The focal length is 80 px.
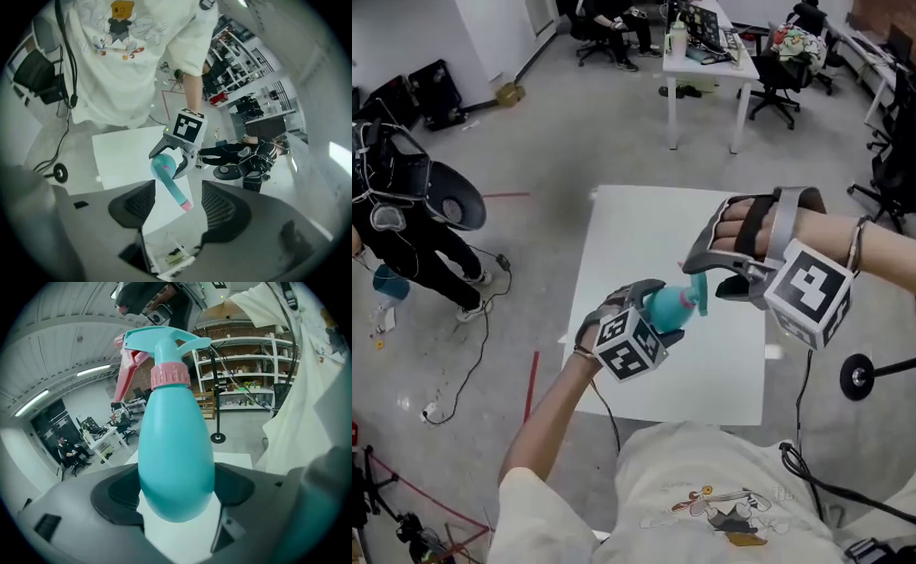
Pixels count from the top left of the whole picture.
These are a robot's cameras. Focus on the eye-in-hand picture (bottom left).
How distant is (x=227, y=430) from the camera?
170.7 cm

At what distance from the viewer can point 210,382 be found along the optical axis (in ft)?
7.497

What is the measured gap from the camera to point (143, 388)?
3.635 meters

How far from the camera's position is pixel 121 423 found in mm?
2160

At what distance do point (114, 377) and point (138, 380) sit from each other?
6.941 ft

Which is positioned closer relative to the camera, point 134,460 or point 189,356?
point 134,460

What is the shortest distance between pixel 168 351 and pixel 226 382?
112.33 inches

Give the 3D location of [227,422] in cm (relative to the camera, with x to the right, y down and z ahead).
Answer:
(135.3, -1.6, 195.1)

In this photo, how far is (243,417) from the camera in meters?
1.929

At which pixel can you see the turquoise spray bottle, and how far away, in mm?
[176,458], 52 mm

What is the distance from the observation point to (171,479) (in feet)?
0.159

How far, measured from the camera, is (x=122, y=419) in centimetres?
211.3

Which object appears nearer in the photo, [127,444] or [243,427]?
[243,427]

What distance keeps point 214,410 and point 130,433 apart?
2731mm

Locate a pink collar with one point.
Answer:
(171, 375)

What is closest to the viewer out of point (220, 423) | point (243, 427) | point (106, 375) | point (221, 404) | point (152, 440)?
point (152, 440)

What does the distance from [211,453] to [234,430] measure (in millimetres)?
2061

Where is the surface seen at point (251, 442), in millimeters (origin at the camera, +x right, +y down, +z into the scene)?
(1468, 370, 1246)

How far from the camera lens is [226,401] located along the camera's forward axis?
2422mm
